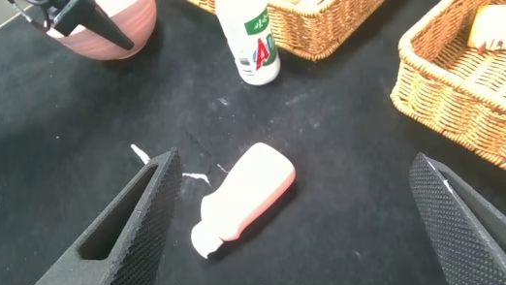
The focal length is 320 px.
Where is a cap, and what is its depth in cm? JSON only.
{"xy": [206, 240], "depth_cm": 28.4}
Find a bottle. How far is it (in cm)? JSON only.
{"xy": [253, 51], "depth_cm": 33.9}
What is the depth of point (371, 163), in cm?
30.4
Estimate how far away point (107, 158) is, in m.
0.382
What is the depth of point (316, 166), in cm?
31.5
